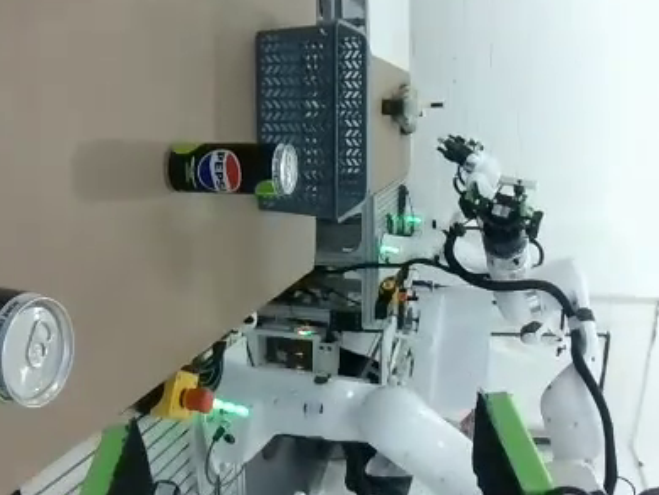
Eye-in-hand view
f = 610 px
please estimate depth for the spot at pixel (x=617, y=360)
14.4 feet
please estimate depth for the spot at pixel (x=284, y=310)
10.4 feet
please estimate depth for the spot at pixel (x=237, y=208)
2.8 feet
